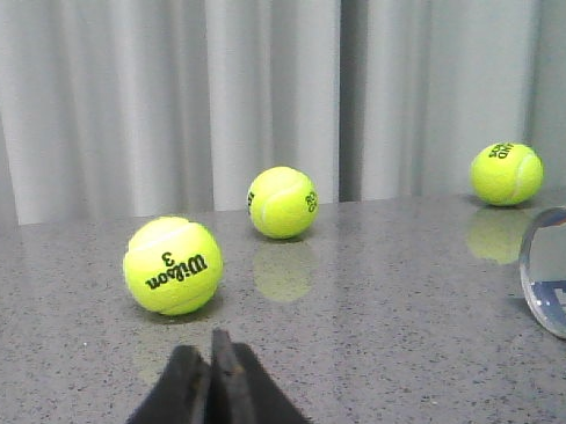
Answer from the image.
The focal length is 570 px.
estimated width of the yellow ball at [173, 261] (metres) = 0.065
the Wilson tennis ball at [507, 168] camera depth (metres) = 0.572
